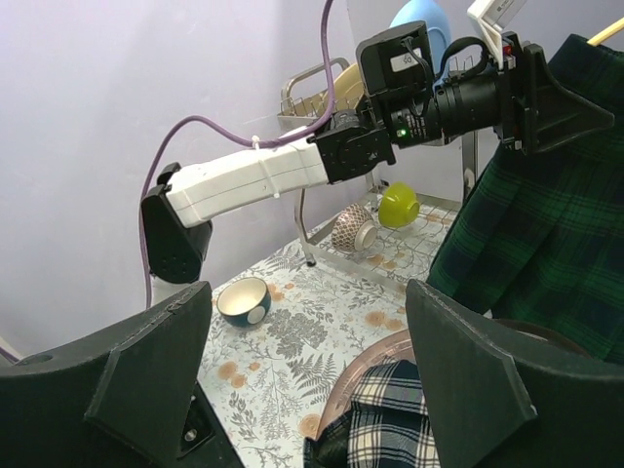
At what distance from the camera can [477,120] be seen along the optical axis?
1.249ft

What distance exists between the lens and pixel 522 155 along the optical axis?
42.4 centimetres

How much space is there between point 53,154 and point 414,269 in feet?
2.470

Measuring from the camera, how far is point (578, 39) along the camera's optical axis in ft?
1.167

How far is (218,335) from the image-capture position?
0.823 metres

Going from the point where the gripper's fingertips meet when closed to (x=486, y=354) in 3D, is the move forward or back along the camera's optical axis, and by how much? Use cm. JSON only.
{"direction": "back", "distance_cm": 6.9}

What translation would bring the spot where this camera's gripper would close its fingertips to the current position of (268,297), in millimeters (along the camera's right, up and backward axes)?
(-91, -106, -659)

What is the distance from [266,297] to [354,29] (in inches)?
27.68

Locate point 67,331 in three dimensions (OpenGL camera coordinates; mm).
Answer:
(-533, -202, -826)

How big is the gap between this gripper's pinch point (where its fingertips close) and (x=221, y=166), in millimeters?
305

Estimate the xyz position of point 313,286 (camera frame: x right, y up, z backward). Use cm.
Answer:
(0.3, -10.9, -87.4)

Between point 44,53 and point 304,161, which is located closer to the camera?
point 304,161

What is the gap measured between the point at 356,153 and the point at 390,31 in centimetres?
11.9

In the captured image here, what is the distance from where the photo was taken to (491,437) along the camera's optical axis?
7.8 cm

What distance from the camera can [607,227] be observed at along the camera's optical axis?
17.02 inches

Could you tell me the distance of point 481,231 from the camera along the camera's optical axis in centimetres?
48.1

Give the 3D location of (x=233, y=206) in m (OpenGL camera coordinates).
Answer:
(-0.089, 0.036, -0.434)

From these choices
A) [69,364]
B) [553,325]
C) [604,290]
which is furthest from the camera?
[553,325]

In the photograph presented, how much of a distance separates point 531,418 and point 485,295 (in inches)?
21.05

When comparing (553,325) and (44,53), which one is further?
(44,53)

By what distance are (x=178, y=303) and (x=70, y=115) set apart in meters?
0.761

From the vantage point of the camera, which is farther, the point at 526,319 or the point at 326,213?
the point at 326,213

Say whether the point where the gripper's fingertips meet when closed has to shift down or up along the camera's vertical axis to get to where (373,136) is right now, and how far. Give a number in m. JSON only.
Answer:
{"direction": "up", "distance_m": 0.123}

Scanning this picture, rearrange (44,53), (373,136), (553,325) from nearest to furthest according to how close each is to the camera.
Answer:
(373,136)
(553,325)
(44,53)

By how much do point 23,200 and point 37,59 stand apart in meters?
0.250

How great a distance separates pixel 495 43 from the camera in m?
0.344

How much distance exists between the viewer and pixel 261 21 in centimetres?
84.3
